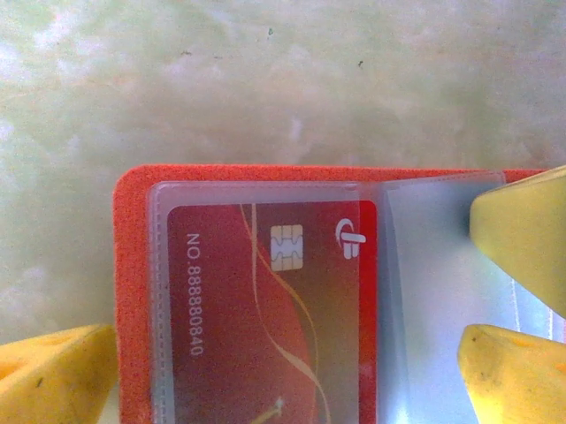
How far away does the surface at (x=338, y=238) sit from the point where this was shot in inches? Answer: 3.6
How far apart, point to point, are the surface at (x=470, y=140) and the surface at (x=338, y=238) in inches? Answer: 2.4
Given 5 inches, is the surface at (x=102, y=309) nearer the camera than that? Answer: yes
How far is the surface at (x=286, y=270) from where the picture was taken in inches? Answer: 3.4
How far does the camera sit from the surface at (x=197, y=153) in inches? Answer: 3.8
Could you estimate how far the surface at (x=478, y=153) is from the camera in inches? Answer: 4.5
